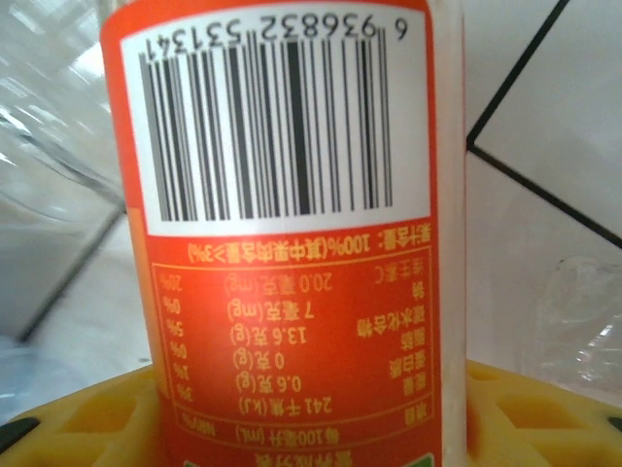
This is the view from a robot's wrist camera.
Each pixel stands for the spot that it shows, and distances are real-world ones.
Q1. Straight-line distance, the spot at (x=470, y=389) to the spot at (x=563, y=111)? Round it. Reply in plain English.
A1. The direct distance between the spot at (x=470, y=389) and the spot at (x=563, y=111) works out to 14 centimeters.

Q2. depth check: the spot at (x=470, y=389) vs the spot at (x=595, y=345), which is farther
Reply in plain English.
A2. As for the spot at (x=470, y=389) and the spot at (x=595, y=345), the farther away is the spot at (x=595, y=345).

Q3. Need depth of the spot at (x=55, y=169) from the camera. Round it. Reply in plain English.
A3. From the viewpoint of this photo, the spot at (x=55, y=169) is 16 centimeters away.

